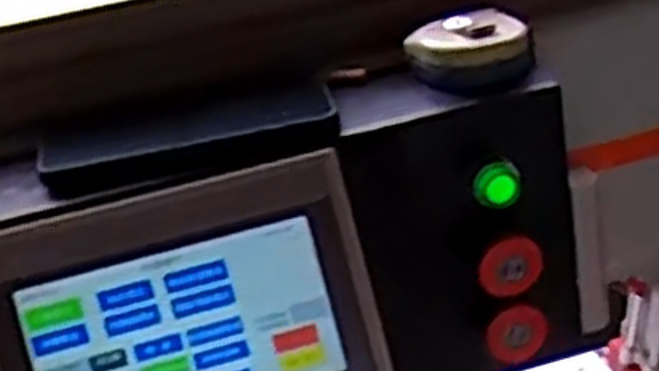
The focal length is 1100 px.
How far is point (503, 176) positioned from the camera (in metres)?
0.624

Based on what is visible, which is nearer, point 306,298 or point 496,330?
point 306,298

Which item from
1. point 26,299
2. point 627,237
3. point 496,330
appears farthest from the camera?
point 627,237

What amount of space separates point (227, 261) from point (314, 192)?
60mm

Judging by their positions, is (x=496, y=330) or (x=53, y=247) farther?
(x=496, y=330)

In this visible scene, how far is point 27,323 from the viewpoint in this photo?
0.587 m

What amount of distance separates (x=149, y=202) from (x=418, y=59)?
0.183m

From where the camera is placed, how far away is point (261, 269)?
0.600m

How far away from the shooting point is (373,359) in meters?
0.598

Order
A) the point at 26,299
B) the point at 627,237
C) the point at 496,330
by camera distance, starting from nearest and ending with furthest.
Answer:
the point at 26,299 < the point at 496,330 < the point at 627,237

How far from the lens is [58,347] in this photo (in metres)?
0.586

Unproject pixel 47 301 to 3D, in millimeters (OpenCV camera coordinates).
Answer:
(-147, 61, 587)

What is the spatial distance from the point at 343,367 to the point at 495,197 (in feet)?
0.430

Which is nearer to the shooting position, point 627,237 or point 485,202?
point 485,202

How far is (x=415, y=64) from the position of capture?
0.668 m

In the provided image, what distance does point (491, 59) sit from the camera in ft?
2.078

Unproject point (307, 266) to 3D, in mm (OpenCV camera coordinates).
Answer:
(-12, 44, 601)

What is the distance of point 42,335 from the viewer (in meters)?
0.587

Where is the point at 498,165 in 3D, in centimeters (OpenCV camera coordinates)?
(9.8, -1.2, 62.9)

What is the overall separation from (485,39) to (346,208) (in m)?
0.135

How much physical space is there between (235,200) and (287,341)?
8.2 centimetres

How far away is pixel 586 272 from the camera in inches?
27.28

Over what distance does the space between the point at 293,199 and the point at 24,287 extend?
0.485 feet
